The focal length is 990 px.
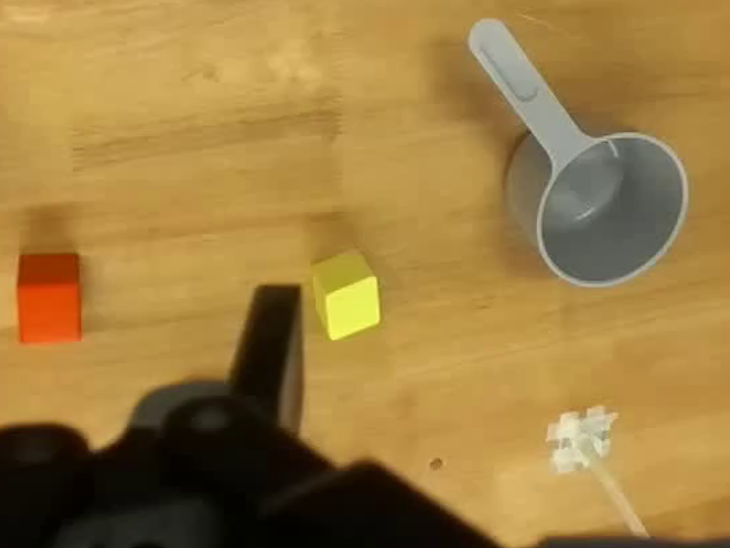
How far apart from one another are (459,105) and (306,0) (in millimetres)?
101

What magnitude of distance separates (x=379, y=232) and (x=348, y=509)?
0.448 meters

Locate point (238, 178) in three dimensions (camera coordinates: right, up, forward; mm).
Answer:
(-64, 49, 502)

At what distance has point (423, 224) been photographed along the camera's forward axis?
1.784ft

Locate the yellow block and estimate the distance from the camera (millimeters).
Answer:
(350, 300), 510 millimeters

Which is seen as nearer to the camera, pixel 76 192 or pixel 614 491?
pixel 76 192

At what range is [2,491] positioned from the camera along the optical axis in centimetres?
10.2

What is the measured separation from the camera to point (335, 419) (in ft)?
1.926

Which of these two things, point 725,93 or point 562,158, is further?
point 725,93

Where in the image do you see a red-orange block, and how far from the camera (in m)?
(49, 300), 0.468 m

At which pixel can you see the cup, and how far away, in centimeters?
(636, 219), 53.1 centimeters

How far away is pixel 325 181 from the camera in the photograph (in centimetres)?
51.5

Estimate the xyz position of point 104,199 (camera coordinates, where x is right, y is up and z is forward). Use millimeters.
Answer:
(-128, 37, 487)

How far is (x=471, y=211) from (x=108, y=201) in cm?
19.5

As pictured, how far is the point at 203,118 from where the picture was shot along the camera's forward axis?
0.482 m

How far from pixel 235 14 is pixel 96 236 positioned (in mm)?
131

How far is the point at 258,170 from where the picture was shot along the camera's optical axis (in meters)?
0.502

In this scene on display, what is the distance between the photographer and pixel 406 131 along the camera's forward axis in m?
0.515

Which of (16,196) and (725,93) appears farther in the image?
(725,93)

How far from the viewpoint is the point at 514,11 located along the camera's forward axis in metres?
0.501
